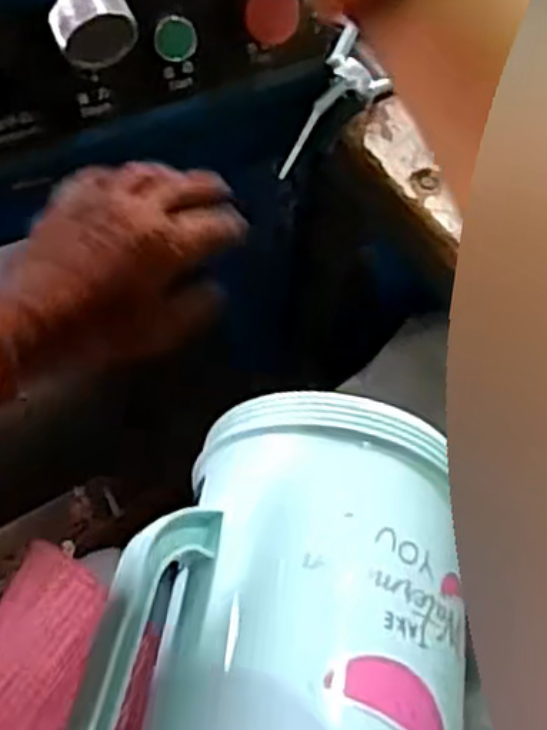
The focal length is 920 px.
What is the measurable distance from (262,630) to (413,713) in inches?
2.84

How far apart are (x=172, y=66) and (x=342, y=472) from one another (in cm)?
28.6

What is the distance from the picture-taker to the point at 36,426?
1108 millimetres

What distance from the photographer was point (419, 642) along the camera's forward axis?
1.478 ft

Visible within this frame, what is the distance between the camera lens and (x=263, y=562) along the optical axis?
46.0cm

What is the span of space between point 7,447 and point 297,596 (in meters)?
0.72

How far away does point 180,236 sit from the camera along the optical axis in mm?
419

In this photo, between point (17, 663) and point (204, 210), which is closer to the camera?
point (204, 210)

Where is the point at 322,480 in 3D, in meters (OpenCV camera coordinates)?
(0.023, 0.055, 0.475)

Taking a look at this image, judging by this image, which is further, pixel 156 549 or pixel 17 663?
pixel 17 663

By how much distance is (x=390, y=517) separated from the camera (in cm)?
47.3

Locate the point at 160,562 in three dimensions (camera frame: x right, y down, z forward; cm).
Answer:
(-5.4, 9.1, 44.9)

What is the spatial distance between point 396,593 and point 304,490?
6.2 cm

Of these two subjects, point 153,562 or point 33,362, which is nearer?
point 33,362

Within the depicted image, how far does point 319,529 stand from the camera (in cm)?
46.4

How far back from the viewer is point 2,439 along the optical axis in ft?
3.54

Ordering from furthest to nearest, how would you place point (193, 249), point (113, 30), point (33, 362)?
point (113, 30)
point (193, 249)
point (33, 362)

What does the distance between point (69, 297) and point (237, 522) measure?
0.15 metres

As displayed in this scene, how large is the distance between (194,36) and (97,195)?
204 mm

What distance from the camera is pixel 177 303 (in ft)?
1.52

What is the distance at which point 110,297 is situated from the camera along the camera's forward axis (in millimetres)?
396

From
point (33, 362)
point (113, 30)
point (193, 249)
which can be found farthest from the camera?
point (113, 30)

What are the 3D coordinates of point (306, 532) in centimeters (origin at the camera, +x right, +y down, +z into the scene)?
(1.4, 7.8, 46.2)
